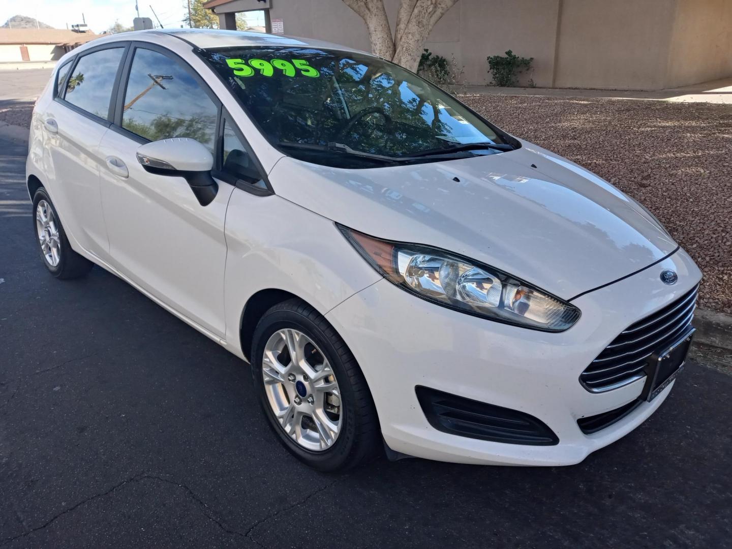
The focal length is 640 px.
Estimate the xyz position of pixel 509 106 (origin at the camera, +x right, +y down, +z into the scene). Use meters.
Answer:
(2.88, -3.38, 12.86)

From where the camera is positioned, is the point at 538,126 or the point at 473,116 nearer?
the point at 473,116

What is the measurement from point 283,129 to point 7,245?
403cm

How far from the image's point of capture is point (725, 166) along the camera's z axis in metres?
7.08

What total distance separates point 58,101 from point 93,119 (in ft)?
2.55

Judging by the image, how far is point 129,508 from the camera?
2.59 metres

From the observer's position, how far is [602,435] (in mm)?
2406

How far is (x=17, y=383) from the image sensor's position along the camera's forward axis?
3549mm

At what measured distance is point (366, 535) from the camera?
246 cm

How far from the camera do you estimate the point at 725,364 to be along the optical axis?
12.2 feet

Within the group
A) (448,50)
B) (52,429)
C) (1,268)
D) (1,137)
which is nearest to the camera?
(52,429)

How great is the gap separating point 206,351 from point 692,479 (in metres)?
2.68

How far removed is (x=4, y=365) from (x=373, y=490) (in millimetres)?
2414

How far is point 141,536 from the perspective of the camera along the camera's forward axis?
8.04 feet

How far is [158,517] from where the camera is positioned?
2.54m

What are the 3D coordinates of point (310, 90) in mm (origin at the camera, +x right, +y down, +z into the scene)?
(-291, -971, 3377)

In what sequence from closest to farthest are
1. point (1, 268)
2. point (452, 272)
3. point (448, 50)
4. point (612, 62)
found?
point (452, 272), point (1, 268), point (612, 62), point (448, 50)

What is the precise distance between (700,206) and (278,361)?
473 centimetres

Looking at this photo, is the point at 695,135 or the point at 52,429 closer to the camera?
the point at 52,429

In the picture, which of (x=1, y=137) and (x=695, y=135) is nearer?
(x=695, y=135)

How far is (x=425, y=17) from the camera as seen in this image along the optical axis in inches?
400

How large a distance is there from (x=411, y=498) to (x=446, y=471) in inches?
9.6

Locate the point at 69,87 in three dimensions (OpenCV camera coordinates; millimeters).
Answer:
(-2108, -1331, 4543)
